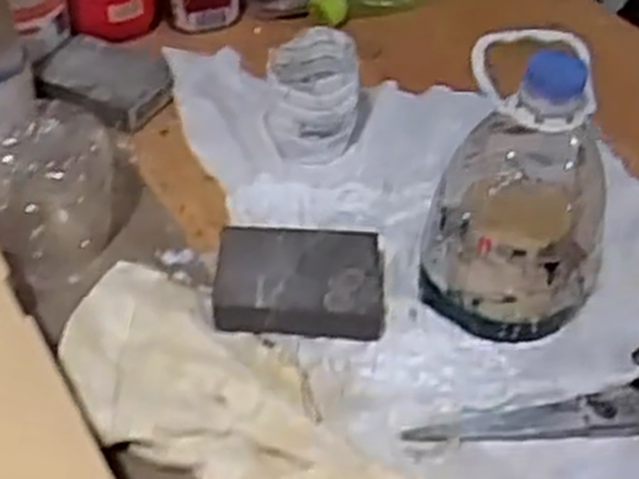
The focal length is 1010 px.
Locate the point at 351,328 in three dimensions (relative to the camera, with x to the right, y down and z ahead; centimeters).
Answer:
(1.9, 5.2, 59.6)

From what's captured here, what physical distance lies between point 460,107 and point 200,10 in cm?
23.4

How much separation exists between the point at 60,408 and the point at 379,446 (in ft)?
0.560

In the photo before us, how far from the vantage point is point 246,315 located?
23.46 inches

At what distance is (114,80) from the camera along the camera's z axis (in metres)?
0.739

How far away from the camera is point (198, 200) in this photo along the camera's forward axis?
682 millimetres

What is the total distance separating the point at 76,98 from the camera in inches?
29.16

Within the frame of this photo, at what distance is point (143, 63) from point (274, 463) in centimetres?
36.5

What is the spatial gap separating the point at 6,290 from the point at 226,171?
19.7cm

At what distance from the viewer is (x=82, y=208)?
653 millimetres

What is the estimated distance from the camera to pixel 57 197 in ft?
2.130

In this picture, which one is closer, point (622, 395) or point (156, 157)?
point (622, 395)

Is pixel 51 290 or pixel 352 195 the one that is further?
pixel 352 195

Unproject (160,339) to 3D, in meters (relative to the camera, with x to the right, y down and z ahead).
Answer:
(-0.092, 0.059, 0.583)

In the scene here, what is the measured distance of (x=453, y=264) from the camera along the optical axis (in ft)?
1.914

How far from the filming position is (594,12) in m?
0.907

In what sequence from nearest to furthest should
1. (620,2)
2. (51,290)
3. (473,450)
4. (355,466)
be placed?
(355,466) → (473,450) → (51,290) → (620,2)

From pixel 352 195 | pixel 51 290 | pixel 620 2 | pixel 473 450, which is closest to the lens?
pixel 473 450

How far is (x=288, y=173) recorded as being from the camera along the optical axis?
71.1 centimetres

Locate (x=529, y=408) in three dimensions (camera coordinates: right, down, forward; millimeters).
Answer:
(114, 92, 564)

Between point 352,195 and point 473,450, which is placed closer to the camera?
point 473,450

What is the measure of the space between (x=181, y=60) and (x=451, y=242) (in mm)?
297

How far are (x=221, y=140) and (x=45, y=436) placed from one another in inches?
11.75
